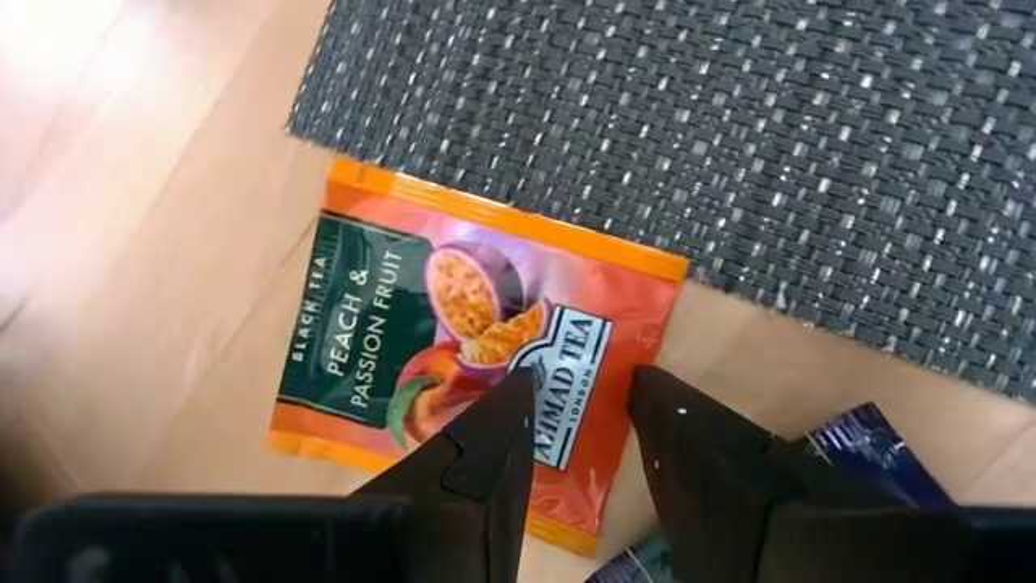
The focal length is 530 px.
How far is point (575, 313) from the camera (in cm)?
10.4
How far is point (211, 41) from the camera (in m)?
0.133
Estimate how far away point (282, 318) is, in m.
0.123
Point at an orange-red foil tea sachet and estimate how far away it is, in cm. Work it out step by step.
Location: (462, 290)
Edges: (302, 297), (623, 403)
Apparent span = sqrt((623 - 302)^2 + (403 - 297)^2) = 338 px
Physical span ≈ 7.5 cm
Depth = focal length * physical span / apparent span = 530 * 7.5 / 338 = 11.8 cm
